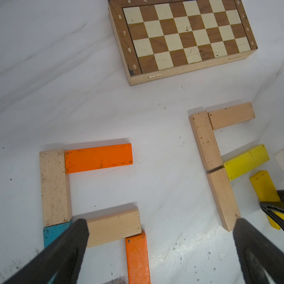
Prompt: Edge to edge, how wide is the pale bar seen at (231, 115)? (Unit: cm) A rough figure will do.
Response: around 3 cm

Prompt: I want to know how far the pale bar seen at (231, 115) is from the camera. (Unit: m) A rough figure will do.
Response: around 0.28 m

